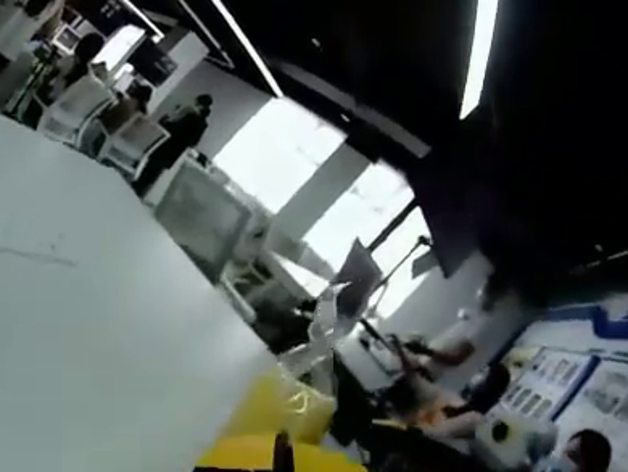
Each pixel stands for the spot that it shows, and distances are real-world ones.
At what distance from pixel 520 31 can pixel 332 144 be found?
10.937ft

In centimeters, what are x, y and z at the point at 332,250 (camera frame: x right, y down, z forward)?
(23.7, 18.5, 435.3)

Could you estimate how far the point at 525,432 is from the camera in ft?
0.869

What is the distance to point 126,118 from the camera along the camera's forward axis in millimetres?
2353

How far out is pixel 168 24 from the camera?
4839 mm

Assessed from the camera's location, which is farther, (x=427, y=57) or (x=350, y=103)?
(x=350, y=103)

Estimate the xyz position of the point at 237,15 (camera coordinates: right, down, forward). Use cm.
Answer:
(-92.6, -297.2, 376.7)

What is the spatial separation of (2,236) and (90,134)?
272.4 centimetres

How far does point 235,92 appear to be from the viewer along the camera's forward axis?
5.182 m

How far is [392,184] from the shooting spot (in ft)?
14.709

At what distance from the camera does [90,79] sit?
1.766 m

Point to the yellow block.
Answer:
[282,411]

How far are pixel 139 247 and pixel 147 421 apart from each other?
473 millimetres

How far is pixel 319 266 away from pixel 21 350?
4138 mm

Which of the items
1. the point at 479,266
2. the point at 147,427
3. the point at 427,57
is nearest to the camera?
the point at 147,427

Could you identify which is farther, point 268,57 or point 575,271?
point 268,57

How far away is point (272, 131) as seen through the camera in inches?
193.67

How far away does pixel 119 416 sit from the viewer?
253 mm
